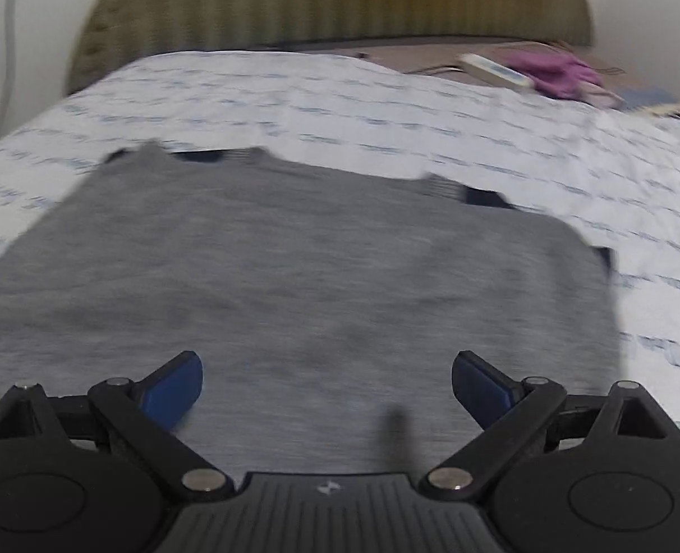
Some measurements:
Q1. Which one's nearer, the spot at pixel [387, 42] or the spot at pixel [248, 300]?
A) the spot at pixel [248, 300] B) the spot at pixel [387, 42]
A1. A) the spot at pixel [248, 300]

Q2. What's the as-the-crow-flies distance from the spot at pixel [353, 410] to the spot at pixel [491, 329]?
A) 18.5 centimeters B) 9.3 centimeters C) 36.6 centimeters
A2. B) 9.3 centimeters

Q3. Which is nearer to the camera, would you say: the spot at pixel [491, 329] or the spot at pixel [637, 60]?
A) the spot at pixel [637, 60] B) the spot at pixel [491, 329]
A3. B) the spot at pixel [491, 329]

Q4. Work out how far the spot at pixel [353, 410] is from the camera's viewpoint.
A) 12.9 centimeters B) 19.4 centimeters
A4. B) 19.4 centimeters

Q5. What distance separates the spot at pixel [175, 191] from the camera?
A) 15.9 centimeters B) 30.2 centimeters
A5. B) 30.2 centimeters

